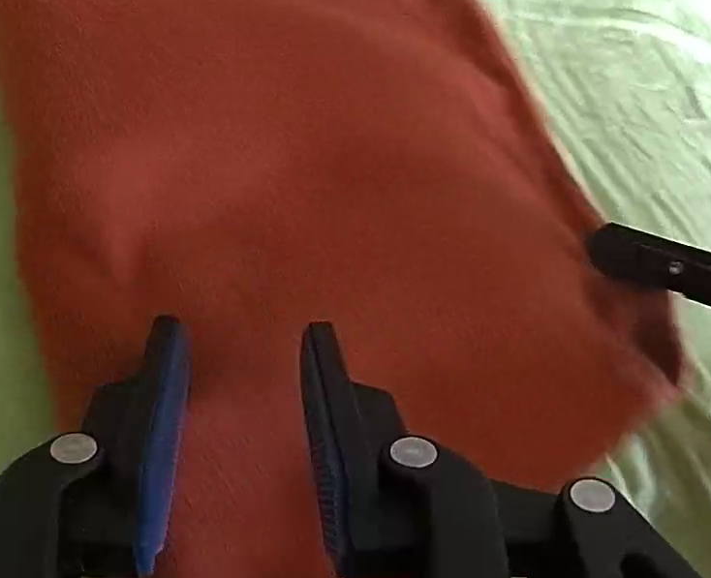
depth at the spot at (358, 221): 188 millimeters
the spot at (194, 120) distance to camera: 169 millimeters
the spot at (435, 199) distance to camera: 207 millimeters
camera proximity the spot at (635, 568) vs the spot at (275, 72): The spot at (635, 568)
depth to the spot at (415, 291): 188 millimeters
